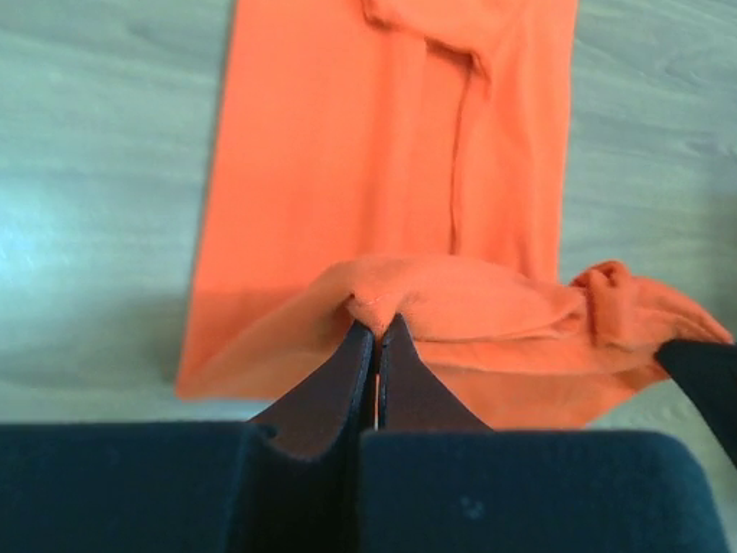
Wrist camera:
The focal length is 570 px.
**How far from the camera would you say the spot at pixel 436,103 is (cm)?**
32.9 cm

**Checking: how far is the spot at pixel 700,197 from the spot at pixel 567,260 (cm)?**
16.5 cm

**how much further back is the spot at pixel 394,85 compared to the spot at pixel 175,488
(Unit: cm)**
27.8 cm

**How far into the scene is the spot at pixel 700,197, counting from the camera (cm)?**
44.3 cm

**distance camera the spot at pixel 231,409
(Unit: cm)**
27.3 cm

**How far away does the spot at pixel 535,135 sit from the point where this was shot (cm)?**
34.6 cm

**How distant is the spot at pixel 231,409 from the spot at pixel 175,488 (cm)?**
25.1 cm

